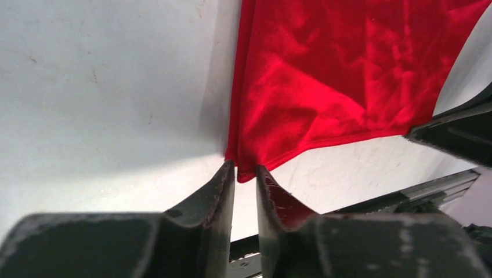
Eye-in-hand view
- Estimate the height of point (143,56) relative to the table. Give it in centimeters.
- Roughly 0.0 cm
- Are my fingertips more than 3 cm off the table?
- No
